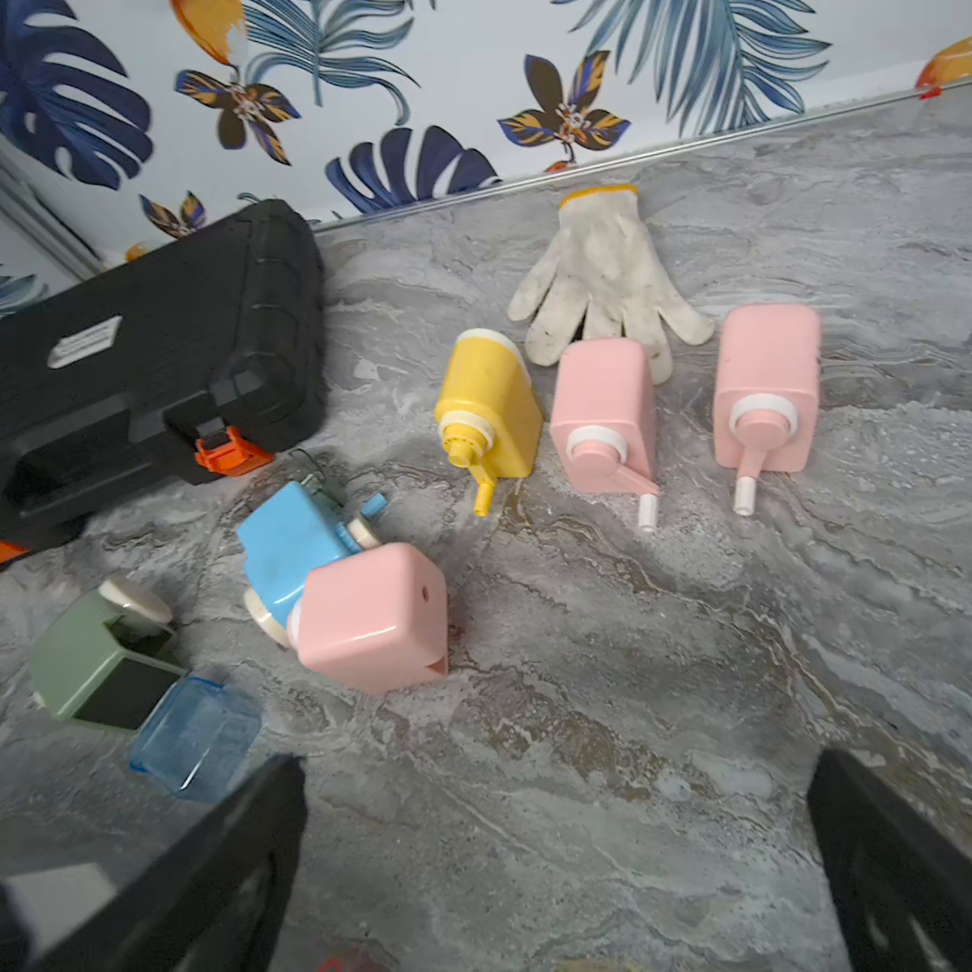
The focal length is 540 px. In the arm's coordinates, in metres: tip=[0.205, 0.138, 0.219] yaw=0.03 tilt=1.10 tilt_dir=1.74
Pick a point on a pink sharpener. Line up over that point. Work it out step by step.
Pink sharpener: pixel (769, 346)
Going straight down, the gripper lands at: (676, 857)
Error right in the image ≈ 0.083 m
Error up in the image ≈ 0.221 m
Image right, in the arm's axes = (cos(yaw), sin(yaw)) = (cos(0.03), sin(0.03)) = (1.000, 0.030)
Image up, in the arm's axes = (-sin(yaw), cos(yaw)) = (-0.030, 1.000)
Move = error right · image right + error up · image up = 0.083 · (1.000, 0.030) + 0.221 · (-0.030, 1.000) = (0.076, 0.223) m
Target = tip + move = (0.205, 0.138) + (0.076, 0.223) = (0.281, 0.361) m
Distance to move = √(0.076² + 0.223²) = 0.236 m
Lined up before the move (within 0.02 m)? 0.236 ≥ 0.02, so no
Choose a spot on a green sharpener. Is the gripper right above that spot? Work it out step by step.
Green sharpener: pixel (104, 662)
Going straight down, the gripper lands at: (676, 857)
Error right in the image ≈ -0.333 m
Error up in the image ≈ 0.091 m
Image right, in the arm's axes = (cos(yaw), sin(yaw)) = (cos(0.03), sin(0.03)) = (1.000, 0.030)
Image up, in the arm's axes = (-sin(yaw), cos(yaw)) = (-0.030, 1.000)
Move = error right · image right + error up · image up = -0.333 · (1.000, 0.030) + 0.091 · (-0.030, 1.000) = (-0.336, 0.081) m
Target = tip + move = (0.205, 0.138) + (-0.336, 0.081) = (-0.131, 0.219) m
Distance to move = √((-0.336)² + 0.081²) = 0.346 m
Lined up (within 0.02 m)? 0.346 ≥ 0.02, so no
